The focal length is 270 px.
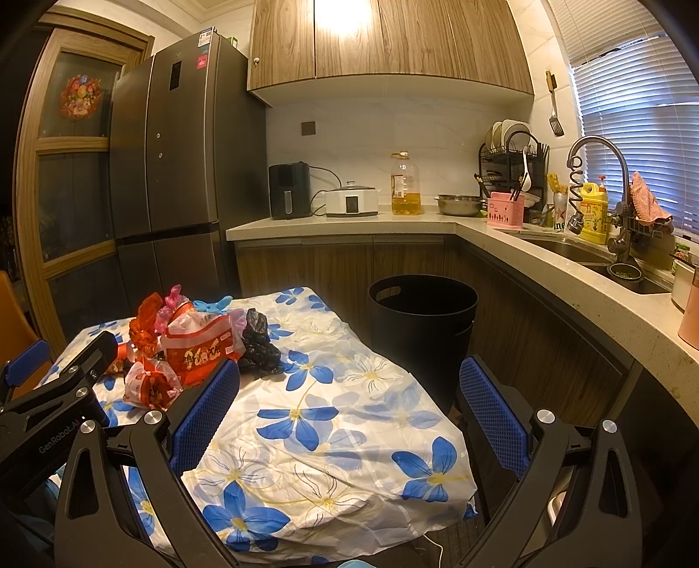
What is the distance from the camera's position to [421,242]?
1049mm

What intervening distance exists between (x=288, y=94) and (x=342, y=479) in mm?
1629

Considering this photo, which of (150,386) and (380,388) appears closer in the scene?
(150,386)

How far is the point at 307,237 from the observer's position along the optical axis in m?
1.08

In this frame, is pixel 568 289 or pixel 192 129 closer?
pixel 568 289

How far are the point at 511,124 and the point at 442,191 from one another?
610 mm

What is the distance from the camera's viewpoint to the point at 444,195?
1304 millimetres

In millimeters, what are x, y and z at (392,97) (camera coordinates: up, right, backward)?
(1123, 265, -1311)

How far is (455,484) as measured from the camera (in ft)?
0.76

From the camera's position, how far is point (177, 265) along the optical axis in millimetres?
1032

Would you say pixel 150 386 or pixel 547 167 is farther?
pixel 547 167

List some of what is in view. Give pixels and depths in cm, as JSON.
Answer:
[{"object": "oil bottle", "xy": [405, 185], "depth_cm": 128.6}, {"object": "black trash bin", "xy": [422, 327], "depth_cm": 42.6}, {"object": "counter", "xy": [437, 221], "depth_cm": 100.9}, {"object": "sink", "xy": [569, 249], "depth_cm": 75.6}]

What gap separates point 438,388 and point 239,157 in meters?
1.28

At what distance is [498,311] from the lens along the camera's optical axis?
66.6cm

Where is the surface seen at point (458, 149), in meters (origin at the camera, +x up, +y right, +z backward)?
(0.825, 0.665, -1.382)

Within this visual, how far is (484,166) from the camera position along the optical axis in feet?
4.51

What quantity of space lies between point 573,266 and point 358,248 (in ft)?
2.67

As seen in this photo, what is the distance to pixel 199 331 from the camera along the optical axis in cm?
37.5
